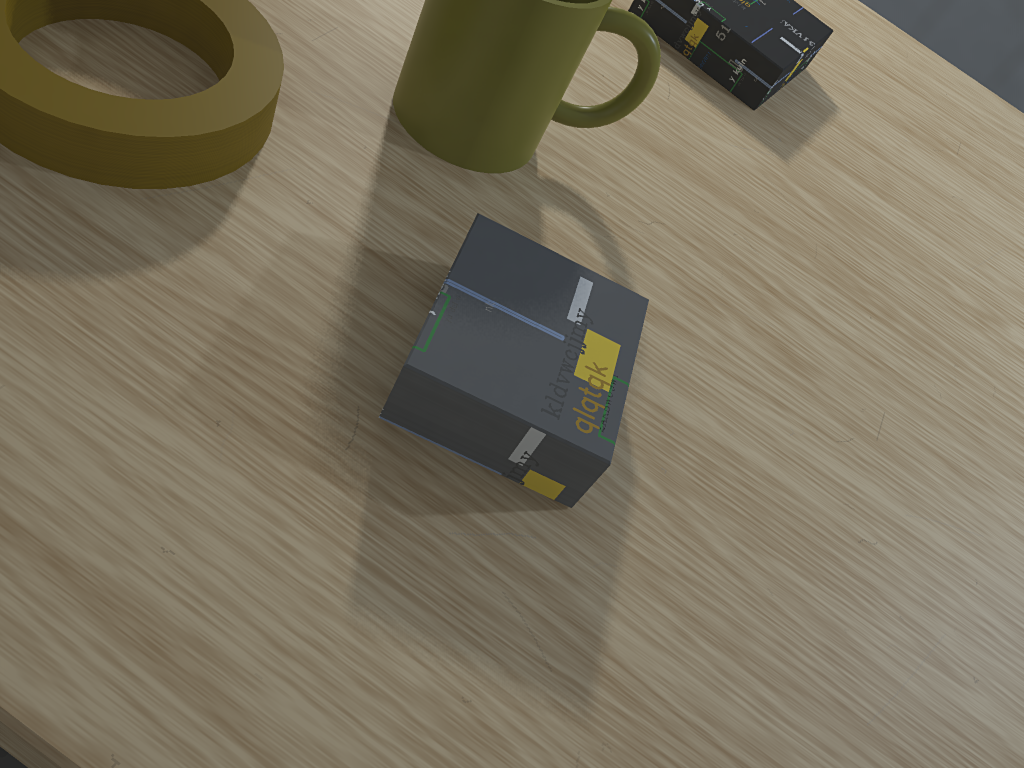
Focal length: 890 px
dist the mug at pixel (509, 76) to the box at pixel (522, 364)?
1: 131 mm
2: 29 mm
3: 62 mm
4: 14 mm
1: 131 mm

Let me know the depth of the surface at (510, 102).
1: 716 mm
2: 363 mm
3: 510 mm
2: 363 mm

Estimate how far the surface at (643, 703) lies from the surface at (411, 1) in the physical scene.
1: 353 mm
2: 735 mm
1: 353 mm

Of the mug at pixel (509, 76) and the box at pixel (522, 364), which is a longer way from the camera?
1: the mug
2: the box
1: the mug

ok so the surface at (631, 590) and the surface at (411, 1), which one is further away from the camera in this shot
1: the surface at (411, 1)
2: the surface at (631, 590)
1: the surface at (411, 1)

